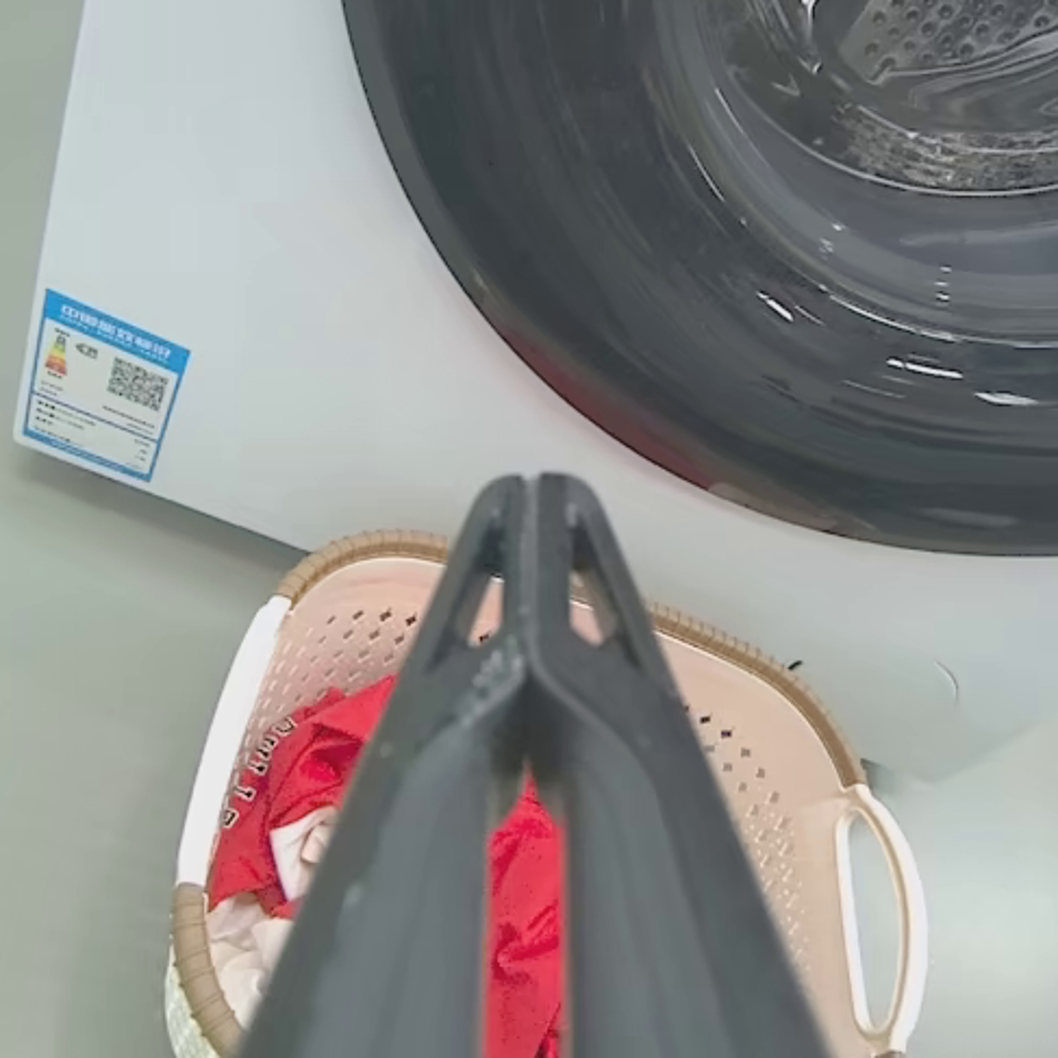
compared to the blue label seen at (105, 383), is the dark round door seen at (472, 40) farther from or closer to the camera?

closer

Which horizontal direction in the frame leads the blue label seen at (105, 383) to the basket seen at (785, 728)?

right

quick one: in the image, would the blue label seen at (105, 383) go down or up to get to the dark round door seen at (472, 40)?

up

On screen, relative to the dark round door seen at (472, 40), is the basket seen at (785, 728) up or down?

down

Going by the photo, to move the basket seen at (785, 728) to where the dark round door seen at (472, 40) is, would you go right or left?

left

Which direction on screen, down or up, brings the basket seen at (785, 728) to the washer seen at (211, 146)?

up

Starting from the blue label seen at (105, 383), which way in the image do you go to reach the red cloth seen at (296, 774): up or down?

down

